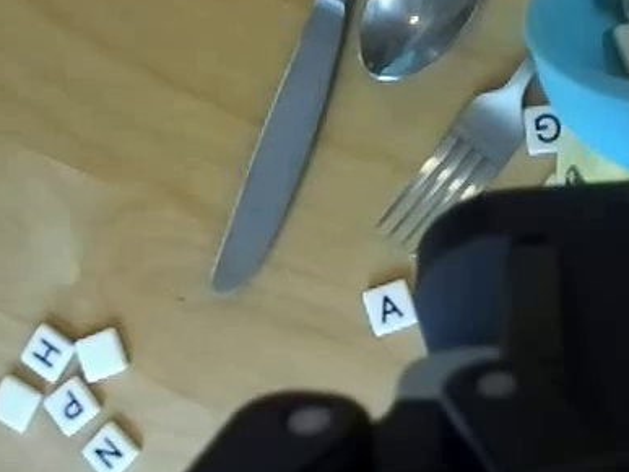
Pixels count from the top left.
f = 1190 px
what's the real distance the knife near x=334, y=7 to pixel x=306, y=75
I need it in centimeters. 3.1
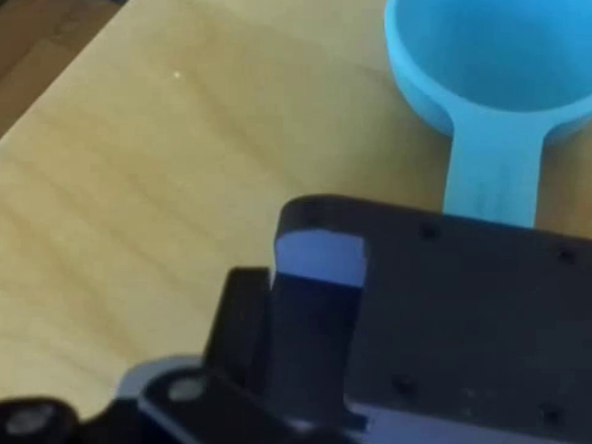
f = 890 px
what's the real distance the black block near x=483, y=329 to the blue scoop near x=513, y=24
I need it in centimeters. 11.6
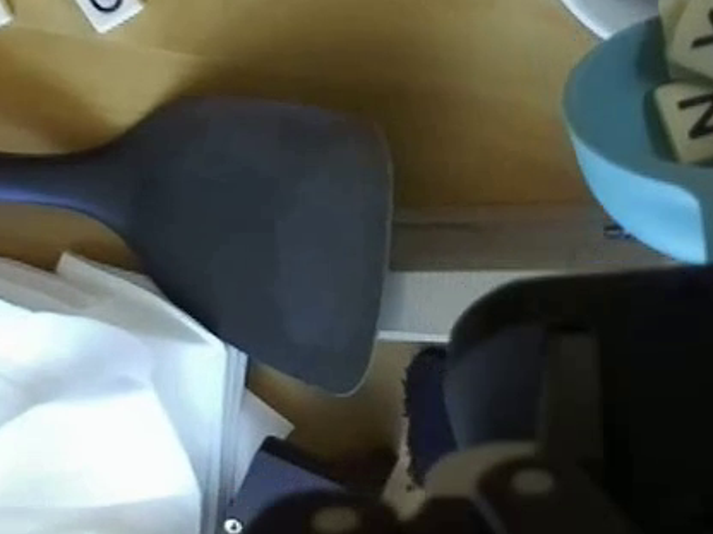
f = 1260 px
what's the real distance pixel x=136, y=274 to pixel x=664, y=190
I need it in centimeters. 29.1
